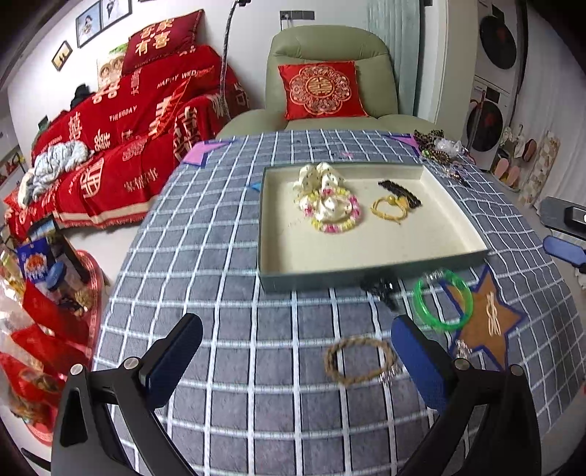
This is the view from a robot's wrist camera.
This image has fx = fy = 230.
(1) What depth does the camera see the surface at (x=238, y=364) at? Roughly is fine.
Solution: 18 centimeters
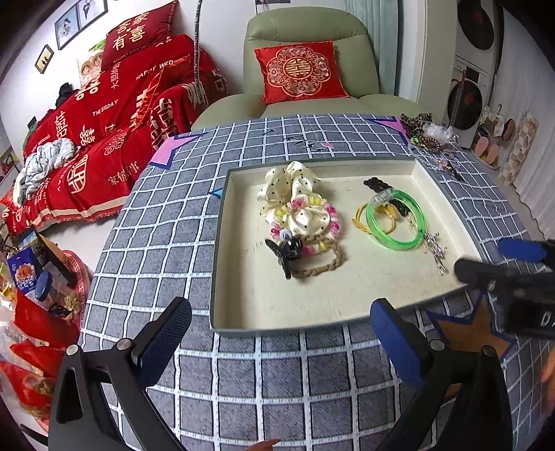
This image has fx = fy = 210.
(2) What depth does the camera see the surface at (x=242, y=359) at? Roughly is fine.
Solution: 16 centimeters
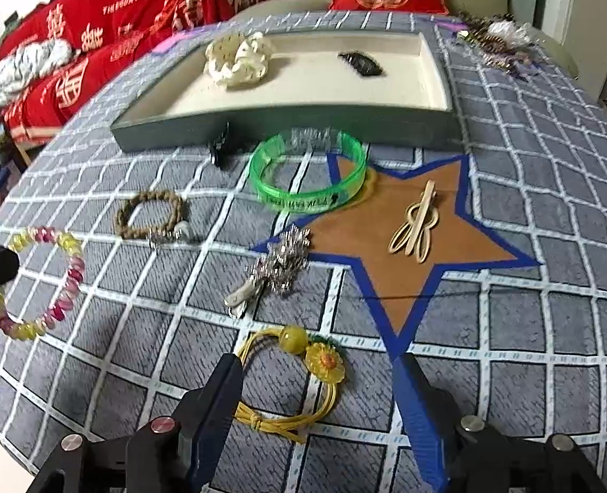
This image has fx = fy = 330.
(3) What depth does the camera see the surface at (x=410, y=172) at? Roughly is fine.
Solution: 21 centimeters
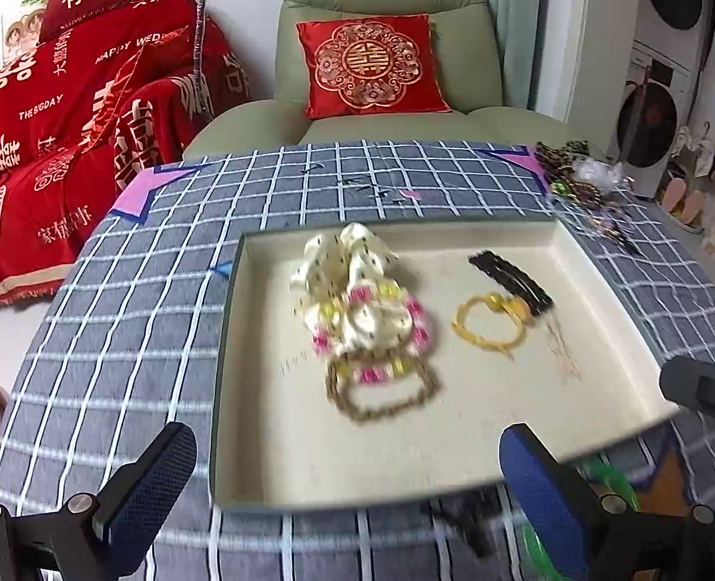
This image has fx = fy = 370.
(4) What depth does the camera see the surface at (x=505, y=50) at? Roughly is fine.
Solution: 105 centimeters
